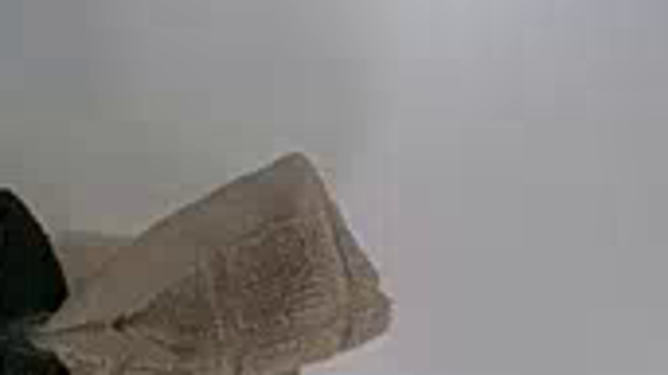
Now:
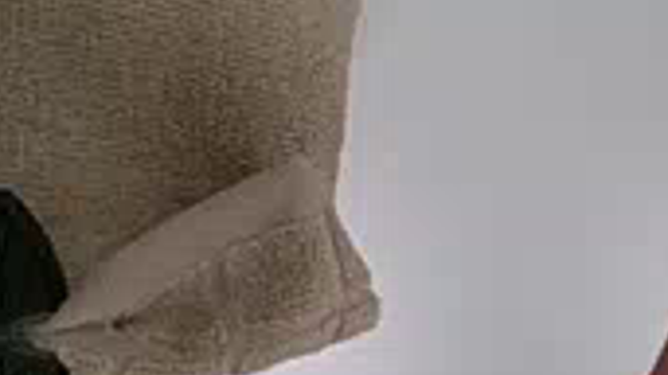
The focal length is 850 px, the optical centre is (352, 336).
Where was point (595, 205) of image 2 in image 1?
out of view
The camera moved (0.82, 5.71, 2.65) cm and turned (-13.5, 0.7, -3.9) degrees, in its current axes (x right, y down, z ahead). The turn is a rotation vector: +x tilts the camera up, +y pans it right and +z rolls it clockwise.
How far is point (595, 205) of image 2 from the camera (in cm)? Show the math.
In image 1: out of view, so can't triangulate
Depth by eye: about 44.3 cm
